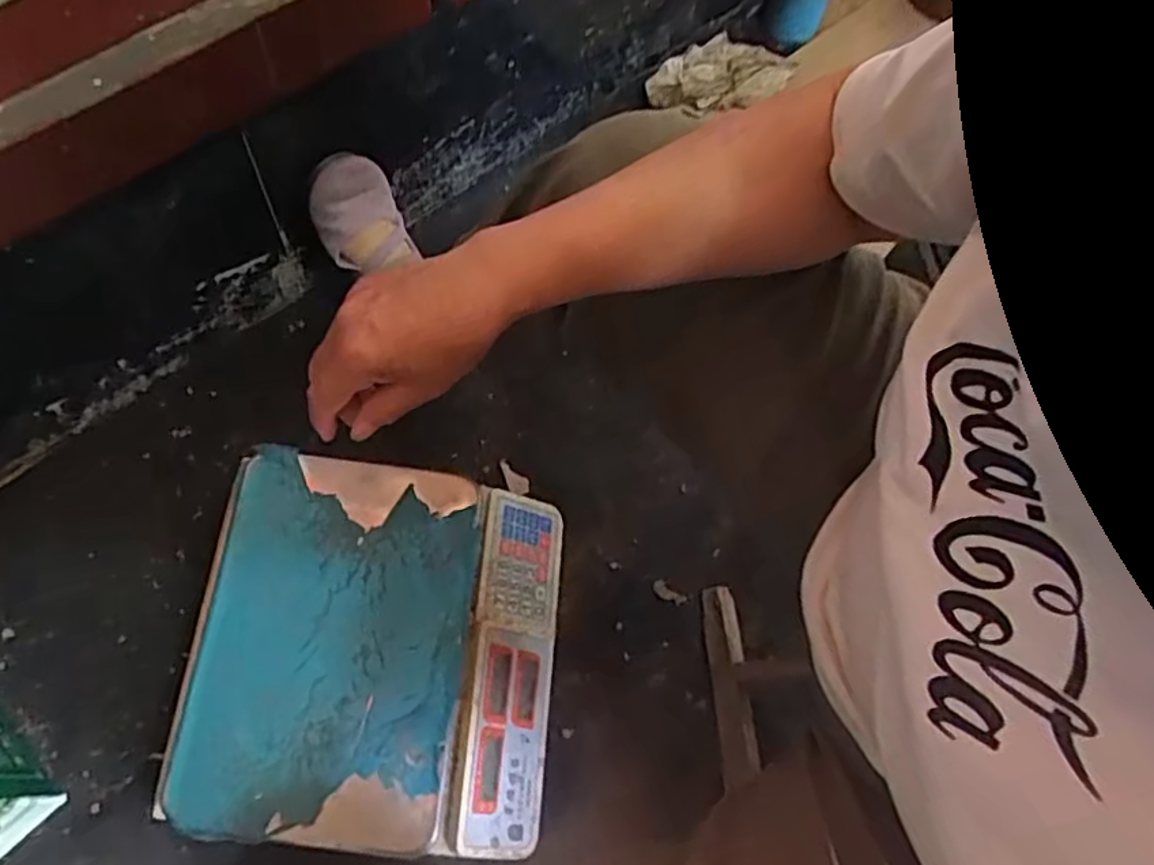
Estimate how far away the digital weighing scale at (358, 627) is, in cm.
73.2
